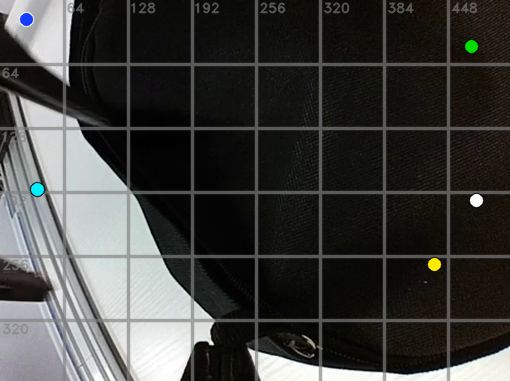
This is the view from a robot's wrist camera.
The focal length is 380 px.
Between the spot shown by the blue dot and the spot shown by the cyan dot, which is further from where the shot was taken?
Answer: spot shown by the blue dot
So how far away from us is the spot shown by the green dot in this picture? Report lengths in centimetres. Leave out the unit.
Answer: 13.1
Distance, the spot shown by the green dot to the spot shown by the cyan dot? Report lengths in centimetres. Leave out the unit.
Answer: 41.9
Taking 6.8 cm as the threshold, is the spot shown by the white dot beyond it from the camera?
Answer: yes
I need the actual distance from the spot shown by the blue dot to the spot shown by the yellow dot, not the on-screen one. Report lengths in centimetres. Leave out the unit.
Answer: 57.9
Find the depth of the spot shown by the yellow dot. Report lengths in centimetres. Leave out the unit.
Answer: 13.8
